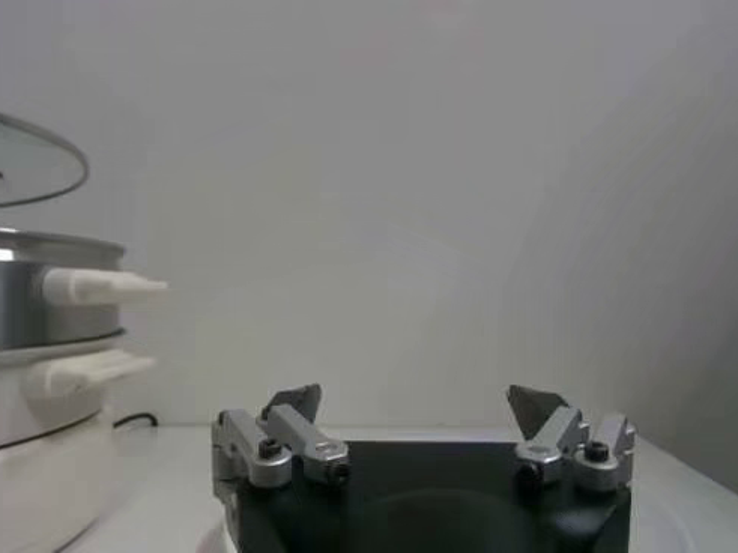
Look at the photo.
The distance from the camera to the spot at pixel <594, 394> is 67.0 cm.
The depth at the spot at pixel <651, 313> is 66.7 cm.
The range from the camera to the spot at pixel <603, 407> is 67.0 cm.
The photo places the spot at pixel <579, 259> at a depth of 67.0 cm.
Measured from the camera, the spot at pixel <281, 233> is 68.8 cm away.
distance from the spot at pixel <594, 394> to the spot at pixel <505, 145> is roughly 36.4 cm
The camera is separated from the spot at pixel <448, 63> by 67.6 cm.
